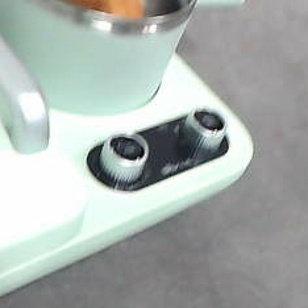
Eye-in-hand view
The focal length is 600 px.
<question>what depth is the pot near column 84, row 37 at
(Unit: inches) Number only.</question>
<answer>16.3</answer>
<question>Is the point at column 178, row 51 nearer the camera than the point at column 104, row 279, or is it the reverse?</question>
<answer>point at column 104, row 279</answer>
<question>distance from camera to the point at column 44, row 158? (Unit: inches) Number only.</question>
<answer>15.0</answer>
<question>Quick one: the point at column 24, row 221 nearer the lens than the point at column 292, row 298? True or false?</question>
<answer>True.</answer>
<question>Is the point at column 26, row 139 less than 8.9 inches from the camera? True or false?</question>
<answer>False.</answer>
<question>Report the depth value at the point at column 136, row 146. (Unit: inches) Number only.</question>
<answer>17.1</answer>
